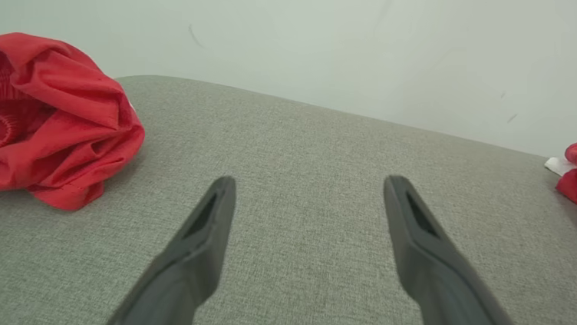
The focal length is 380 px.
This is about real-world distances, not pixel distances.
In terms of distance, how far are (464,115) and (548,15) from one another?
19.2 cm

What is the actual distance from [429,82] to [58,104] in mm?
535

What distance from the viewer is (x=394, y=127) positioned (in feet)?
1.470

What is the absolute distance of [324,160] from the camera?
0.344m

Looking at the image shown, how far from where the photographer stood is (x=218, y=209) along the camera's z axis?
0.314ft

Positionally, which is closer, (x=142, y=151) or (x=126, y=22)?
(x=142, y=151)

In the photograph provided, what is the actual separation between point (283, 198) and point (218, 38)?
429 millimetres

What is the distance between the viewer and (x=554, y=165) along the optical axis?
0.423m

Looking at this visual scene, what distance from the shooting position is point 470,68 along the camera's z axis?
589 millimetres

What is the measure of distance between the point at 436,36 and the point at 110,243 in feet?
1.774

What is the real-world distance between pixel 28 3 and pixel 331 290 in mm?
735

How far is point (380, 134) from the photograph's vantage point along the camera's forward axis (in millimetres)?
420

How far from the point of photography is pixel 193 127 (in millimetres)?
369

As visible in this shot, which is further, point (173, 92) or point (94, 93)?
point (173, 92)

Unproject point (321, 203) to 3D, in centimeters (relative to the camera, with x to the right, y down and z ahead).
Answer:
(2.4, 3.1, 28.9)

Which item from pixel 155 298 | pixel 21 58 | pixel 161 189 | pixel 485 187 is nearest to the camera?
pixel 155 298

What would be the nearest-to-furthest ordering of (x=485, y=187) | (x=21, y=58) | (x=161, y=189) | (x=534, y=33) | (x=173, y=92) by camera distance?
(x=21, y=58)
(x=161, y=189)
(x=485, y=187)
(x=173, y=92)
(x=534, y=33)

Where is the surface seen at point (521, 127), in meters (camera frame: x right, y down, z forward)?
(0.395, -0.060, 0.621)

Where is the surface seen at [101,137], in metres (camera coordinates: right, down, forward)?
(-0.125, -0.017, 0.253)

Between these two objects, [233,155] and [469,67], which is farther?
[469,67]

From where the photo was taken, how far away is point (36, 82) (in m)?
0.236

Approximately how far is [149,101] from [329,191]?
0.777ft

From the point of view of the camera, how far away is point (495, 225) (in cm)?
29.8
